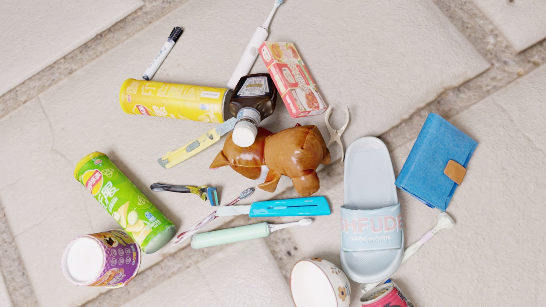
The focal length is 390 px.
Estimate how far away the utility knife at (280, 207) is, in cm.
69.6
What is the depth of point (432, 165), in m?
0.61
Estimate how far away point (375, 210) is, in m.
0.60
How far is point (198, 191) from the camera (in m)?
0.73
